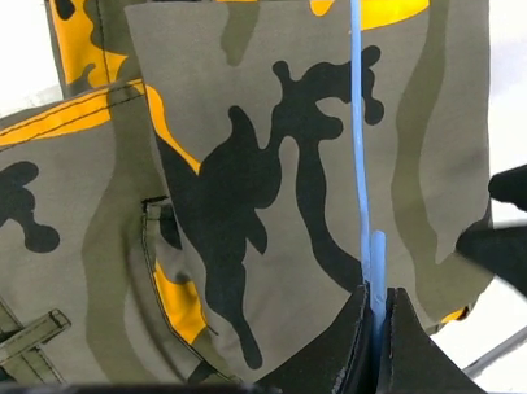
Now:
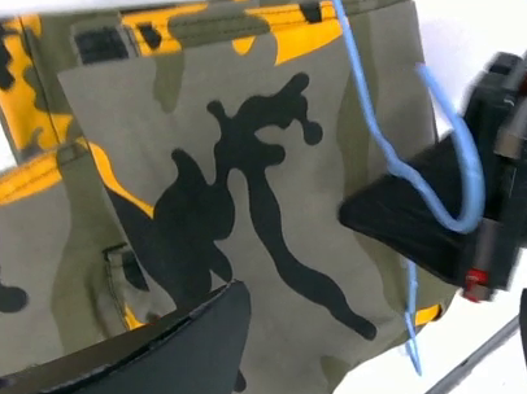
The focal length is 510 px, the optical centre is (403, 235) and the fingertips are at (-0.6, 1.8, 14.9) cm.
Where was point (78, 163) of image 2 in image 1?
[129, 106]
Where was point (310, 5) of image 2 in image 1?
out of view
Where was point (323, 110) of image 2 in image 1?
[389, 89]
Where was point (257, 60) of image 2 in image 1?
[332, 25]
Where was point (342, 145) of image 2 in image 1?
[400, 129]
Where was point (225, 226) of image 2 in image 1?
[269, 195]
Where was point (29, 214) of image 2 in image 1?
[72, 151]
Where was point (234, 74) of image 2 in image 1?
[306, 36]
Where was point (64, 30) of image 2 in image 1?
out of view
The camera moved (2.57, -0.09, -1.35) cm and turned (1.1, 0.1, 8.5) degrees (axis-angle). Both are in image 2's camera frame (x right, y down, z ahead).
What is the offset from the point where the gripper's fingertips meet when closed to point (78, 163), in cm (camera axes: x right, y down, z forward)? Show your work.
In image 1: (129, 106)
Lens distortion: small
With the camera's turn undone = (129, 106) rotated by (-1.1, -0.1, -8.5) degrees = (114, 158)
Parallax in x = 114 - 78 = 36 px
Pixels from centre = 114 - 403 = -289 px
Depth = (focal length * move right - pixels from centre * move ahead) / parallax = (510 * 2.57 - (-289) * (-1.35)) / 36 = (1310.7 - 390.15) / 36 = 920.55 / 36 = 25.6 cm
Right of the camera: about -16.5 cm
Down from the camera: about -3.6 cm
From the fingertips = (right, down, depth) - fingertips = (-16.5, -3.6, 25.6) - (-0.6, 1.8, 14.9) = (-15.9, -5.4, 10.7) cm
Between the fingers? no
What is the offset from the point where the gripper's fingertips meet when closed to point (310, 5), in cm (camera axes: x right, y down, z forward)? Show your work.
In image 1: out of view, so can't triangulate
Depth: about 27.2 cm
Right of the camera = (x - centre x) * depth / focal length = (310 - 403) * 27.2 / 510 = -5.0 cm
Down from the camera = (y - centre y) * depth / focal length = (5 - 235) * 27.2 / 510 = -12.3 cm
From the fingertips = (right, down, depth) - fingertips = (-5.0, -12.3, 27.2) - (-0.6, 1.8, 14.9) = (-4.4, -14.1, 12.3) cm
Between the fingers? no
